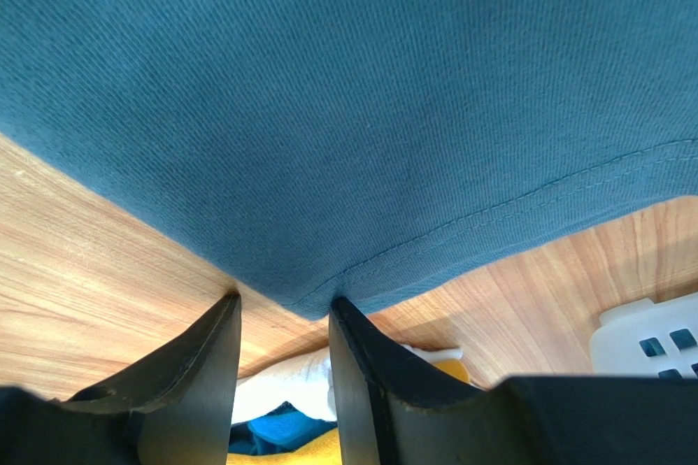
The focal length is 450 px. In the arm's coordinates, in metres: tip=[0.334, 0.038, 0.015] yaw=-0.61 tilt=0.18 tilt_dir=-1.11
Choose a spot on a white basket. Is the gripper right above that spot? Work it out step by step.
White basket: at (668, 340)
Going straight down, the gripper lands at: (282, 302)
Gap right in the picture ≈ 0.150 m
Gap up in the picture ≈ -0.035 m
Picture right, in the arm's axes = (cos(yaw), sin(yaw)) = (cos(-0.61), sin(-0.61)) = (0.820, -0.573)
Picture up, in the arm's axes = (-sin(yaw), cos(yaw)) = (0.573, 0.820)
Move = gap right × picture right + gap up × picture up = 0.150 × (0.820, -0.573) + (-0.035) × (0.573, 0.820) = (0.103, -0.115) m
Goal = tip + move = (0.334, 0.038) + (0.103, -0.115) = (0.437, -0.077) m
Distance to move = √(0.103² + (-0.115)²) = 0.154 m
Lined up (within 0.02 m)? 0.154 ≥ 0.02, so no
